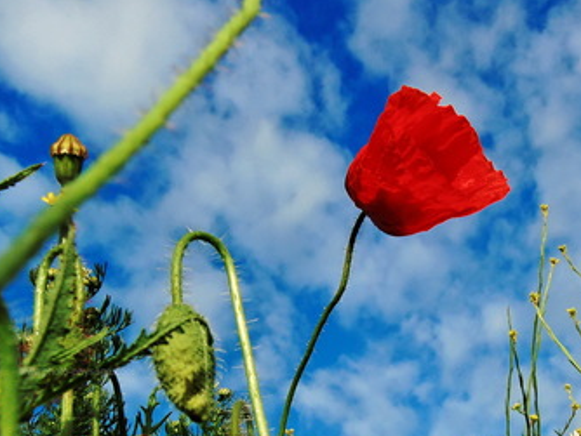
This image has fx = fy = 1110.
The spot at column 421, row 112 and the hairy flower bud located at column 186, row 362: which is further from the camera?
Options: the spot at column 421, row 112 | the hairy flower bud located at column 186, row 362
the spot at column 421, row 112
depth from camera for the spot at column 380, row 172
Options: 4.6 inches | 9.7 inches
9.7 inches
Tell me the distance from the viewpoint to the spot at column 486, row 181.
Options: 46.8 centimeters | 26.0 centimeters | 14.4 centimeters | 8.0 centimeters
26.0 centimeters
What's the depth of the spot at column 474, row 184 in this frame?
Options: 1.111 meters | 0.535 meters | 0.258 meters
0.258 meters
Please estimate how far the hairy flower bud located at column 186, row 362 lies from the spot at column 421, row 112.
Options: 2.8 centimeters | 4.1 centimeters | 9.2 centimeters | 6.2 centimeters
9.2 centimeters
